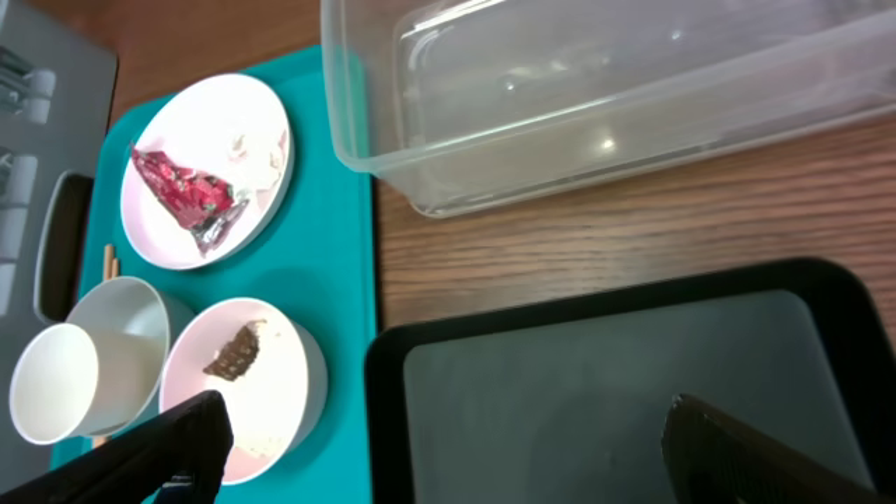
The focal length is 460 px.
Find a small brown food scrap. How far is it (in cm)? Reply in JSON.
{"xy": [238, 354], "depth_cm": 33.7}
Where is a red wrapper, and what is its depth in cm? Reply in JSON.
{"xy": [193, 195], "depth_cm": 39.7}
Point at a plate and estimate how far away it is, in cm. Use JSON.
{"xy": [226, 112], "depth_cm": 42.7}
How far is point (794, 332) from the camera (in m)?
0.25
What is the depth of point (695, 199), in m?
0.29
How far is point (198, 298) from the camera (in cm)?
39.1
